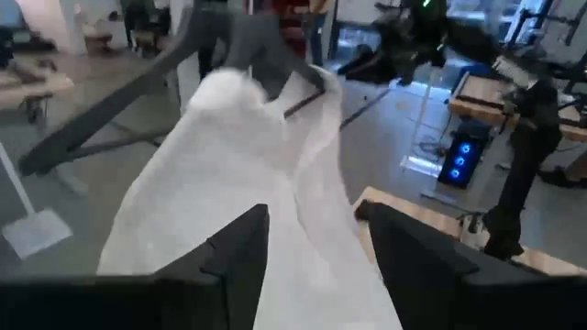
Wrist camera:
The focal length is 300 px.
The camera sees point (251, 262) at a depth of 3.0 inches.
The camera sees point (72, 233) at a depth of 72.1 inches.
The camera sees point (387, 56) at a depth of 20.8 inches.
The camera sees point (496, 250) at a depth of 29.2 inches.
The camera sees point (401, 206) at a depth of 38.7 inches.
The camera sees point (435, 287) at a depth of 2.7 inches.
